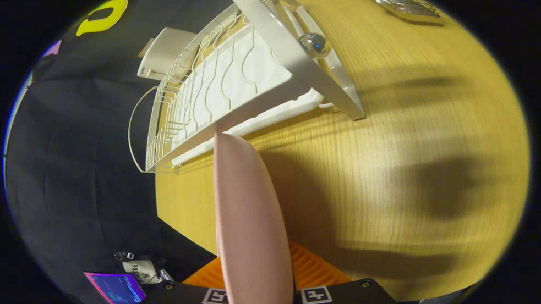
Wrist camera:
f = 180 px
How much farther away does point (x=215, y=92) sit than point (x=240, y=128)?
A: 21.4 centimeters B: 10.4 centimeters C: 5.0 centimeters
B: 10.4 centimeters
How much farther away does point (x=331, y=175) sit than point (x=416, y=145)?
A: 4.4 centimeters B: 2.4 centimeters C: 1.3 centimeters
A: 4.4 centimeters
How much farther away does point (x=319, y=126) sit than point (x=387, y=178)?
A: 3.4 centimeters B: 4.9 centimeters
B: 4.9 centimeters
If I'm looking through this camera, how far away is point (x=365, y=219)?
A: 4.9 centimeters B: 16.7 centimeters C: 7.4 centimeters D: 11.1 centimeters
D: 11.1 centimeters
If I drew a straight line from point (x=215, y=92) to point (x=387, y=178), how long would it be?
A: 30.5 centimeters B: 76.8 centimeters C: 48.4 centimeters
A: 30.5 centimeters
